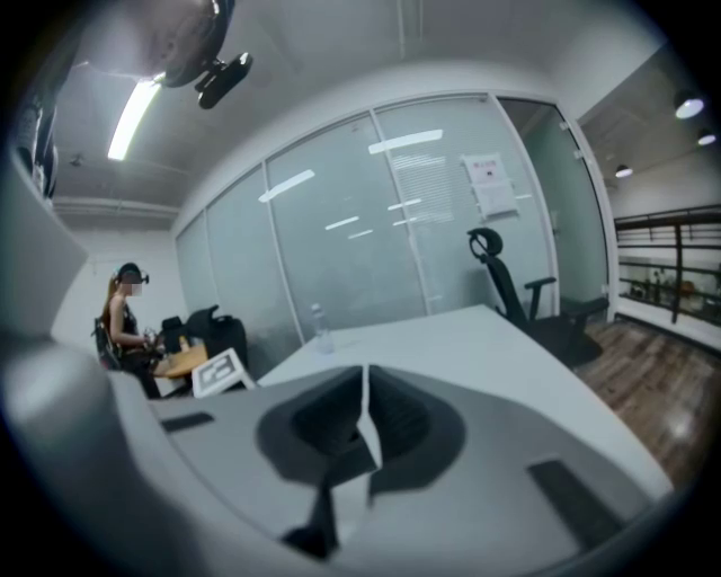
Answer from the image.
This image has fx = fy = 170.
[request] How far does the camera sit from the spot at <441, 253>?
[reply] About 1.096 metres from the camera.
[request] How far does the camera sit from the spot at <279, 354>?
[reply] About 1.545 metres from the camera.
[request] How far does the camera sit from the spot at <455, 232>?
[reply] About 1.055 metres from the camera.
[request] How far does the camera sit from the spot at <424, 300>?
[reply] About 1.160 metres from the camera.
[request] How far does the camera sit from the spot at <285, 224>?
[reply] About 1.337 metres from the camera.
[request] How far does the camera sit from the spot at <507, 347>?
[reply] About 0.410 metres from the camera.
